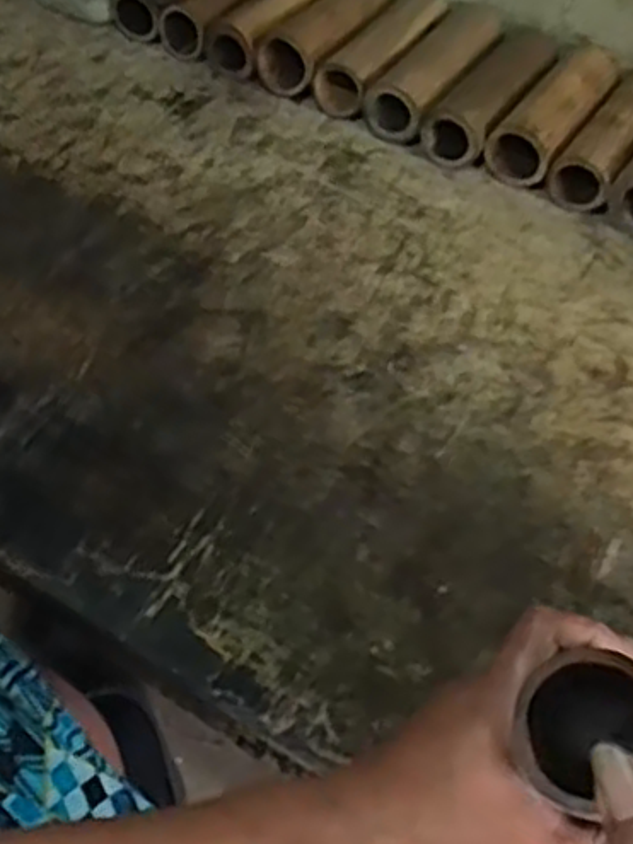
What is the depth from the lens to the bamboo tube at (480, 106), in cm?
90.7
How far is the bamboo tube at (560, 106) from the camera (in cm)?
88.4
